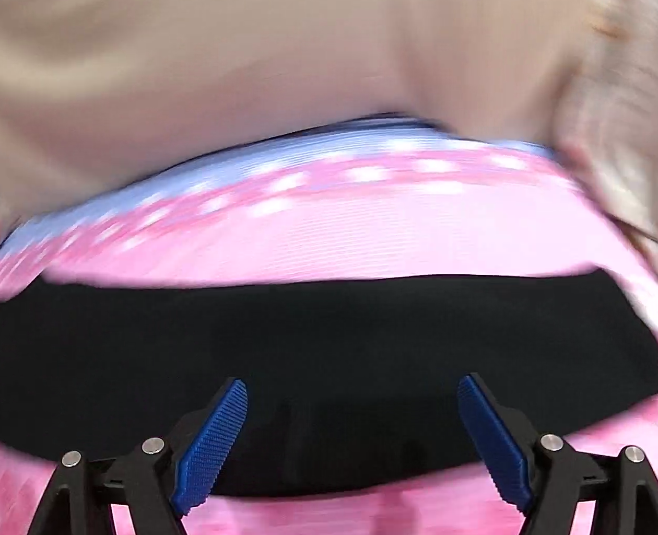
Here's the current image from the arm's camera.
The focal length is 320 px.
how far point (608,186) from the pants @ (311,342)
370 mm.
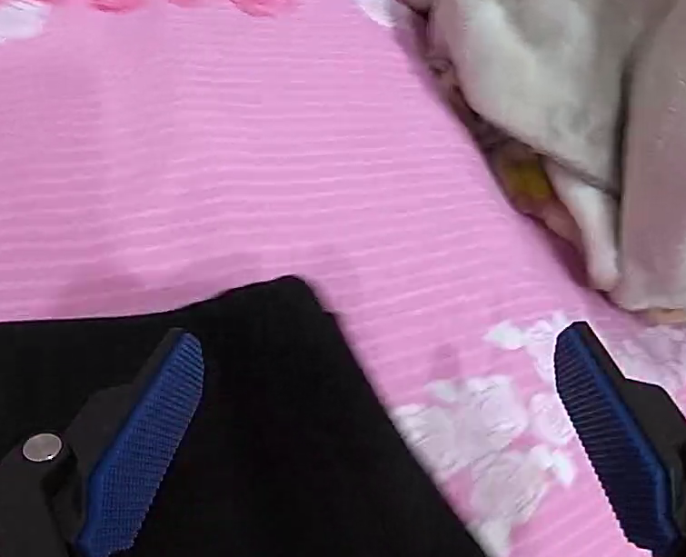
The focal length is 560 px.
how far the pants @ (286,462) from point (334,300)
62 mm.
